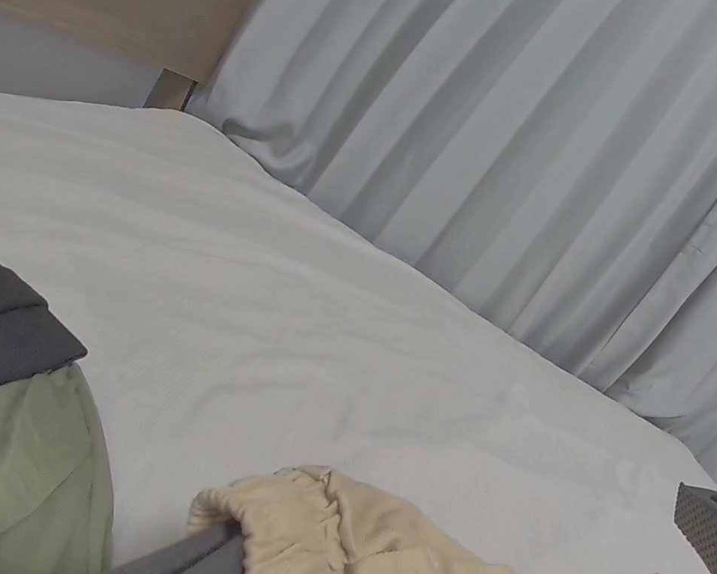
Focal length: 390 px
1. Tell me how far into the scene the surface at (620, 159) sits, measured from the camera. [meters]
Roughly 0.877 meters
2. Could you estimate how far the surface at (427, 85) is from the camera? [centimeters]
Roughly 93.8 centimeters
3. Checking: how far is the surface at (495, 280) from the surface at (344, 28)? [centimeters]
Roughly 78.0 centimeters
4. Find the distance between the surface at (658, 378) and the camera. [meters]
Roughly 1.011 meters
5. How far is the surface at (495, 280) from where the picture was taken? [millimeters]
Roughly 1050 millimeters
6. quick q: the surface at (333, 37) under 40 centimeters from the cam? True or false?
False
